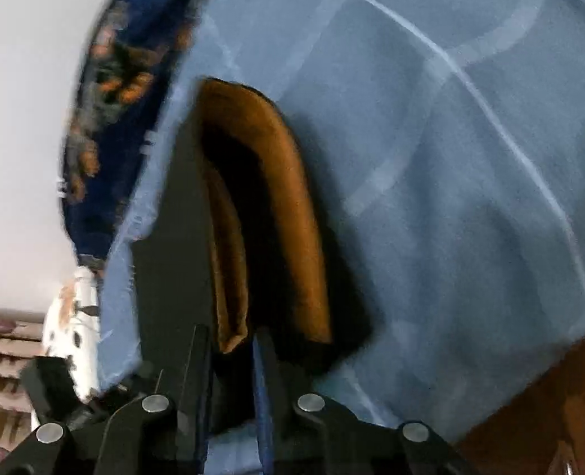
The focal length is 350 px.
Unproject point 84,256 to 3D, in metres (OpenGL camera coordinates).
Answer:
(-0.503, -0.043, -0.738)

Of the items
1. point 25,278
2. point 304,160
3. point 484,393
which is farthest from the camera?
point 25,278

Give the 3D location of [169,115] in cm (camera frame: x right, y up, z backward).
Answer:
(-18.0, 18.7, -48.0)

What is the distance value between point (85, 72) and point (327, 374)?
0.677 m

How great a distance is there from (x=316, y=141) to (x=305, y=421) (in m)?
0.153

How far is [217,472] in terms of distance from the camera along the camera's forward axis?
8.43 inches

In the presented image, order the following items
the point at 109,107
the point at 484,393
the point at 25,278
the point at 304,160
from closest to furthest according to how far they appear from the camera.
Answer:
the point at 484,393 → the point at 304,160 → the point at 109,107 → the point at 25,278

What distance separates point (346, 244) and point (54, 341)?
112.4cm

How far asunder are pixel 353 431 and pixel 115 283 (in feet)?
2.360

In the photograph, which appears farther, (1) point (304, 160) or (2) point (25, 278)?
(2) point (25, 278)

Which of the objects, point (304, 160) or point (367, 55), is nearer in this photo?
point (367, 55)

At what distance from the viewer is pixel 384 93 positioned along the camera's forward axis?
5.94 inches

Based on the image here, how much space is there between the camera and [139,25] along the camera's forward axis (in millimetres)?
430

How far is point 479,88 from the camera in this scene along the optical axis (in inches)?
4.22

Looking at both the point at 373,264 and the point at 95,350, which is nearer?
the point at 373,264

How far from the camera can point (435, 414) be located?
11.6 centimetres

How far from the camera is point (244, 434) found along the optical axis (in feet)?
0.651

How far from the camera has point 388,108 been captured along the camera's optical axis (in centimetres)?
14.8

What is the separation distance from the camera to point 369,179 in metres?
0.157

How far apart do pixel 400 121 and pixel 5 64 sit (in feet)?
2.592

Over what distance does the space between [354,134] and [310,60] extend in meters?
0.072

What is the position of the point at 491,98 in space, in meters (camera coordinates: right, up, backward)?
(0.074, 0.049, -0.104)

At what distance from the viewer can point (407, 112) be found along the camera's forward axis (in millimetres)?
138
